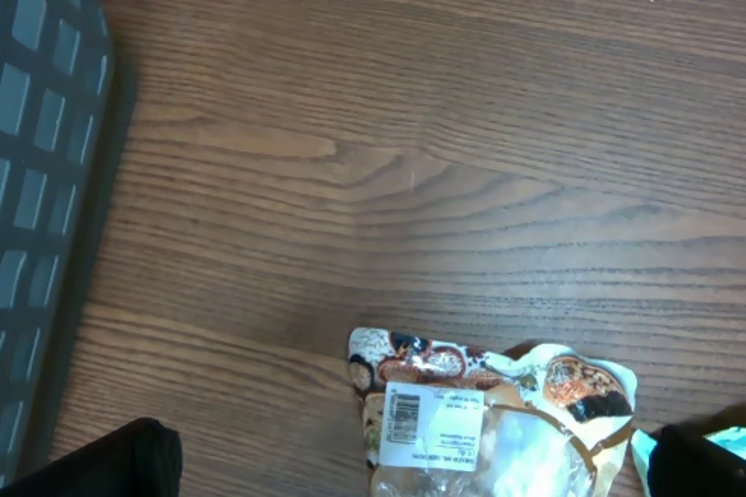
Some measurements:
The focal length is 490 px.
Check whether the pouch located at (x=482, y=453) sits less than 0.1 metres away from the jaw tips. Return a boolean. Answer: False
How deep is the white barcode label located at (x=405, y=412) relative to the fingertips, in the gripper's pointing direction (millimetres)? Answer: Approx. 116 millimetres.
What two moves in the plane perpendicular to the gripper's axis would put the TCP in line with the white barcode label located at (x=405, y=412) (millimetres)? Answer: Left by 1 millimetre and down by 96 millimetres.
